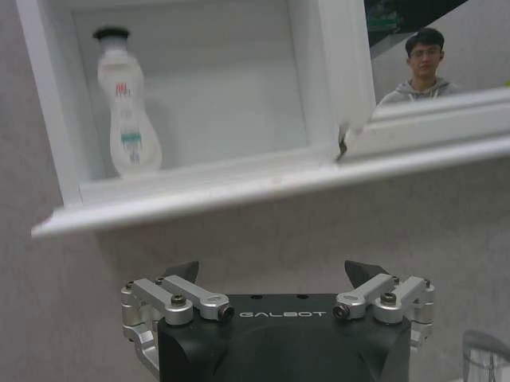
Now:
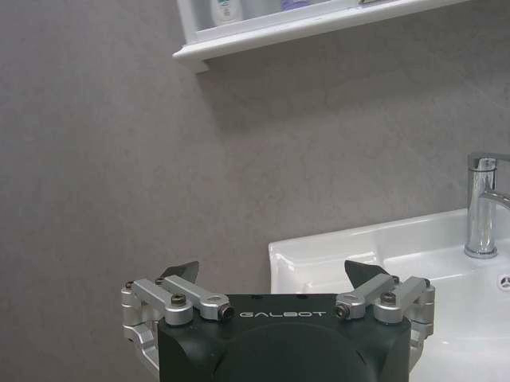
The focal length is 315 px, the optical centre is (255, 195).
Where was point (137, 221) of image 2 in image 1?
out of view
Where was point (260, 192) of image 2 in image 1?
out of view
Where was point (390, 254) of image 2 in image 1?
out of view
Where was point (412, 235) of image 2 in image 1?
out of view
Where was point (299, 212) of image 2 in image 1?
out of view
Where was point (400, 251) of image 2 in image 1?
out of view
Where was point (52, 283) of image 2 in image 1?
out of view
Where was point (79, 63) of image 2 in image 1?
out of view
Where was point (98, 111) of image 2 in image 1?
out of view
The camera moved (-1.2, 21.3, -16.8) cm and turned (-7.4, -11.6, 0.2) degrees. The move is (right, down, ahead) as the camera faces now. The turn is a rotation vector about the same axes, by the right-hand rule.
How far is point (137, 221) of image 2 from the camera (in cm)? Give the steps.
In image 1: out of view, so can't triangulate
Depth ≈ 68.2 cm
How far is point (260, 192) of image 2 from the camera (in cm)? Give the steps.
In image 1: out of view, so can't triangulate
Depth ≈ 65.4 cm
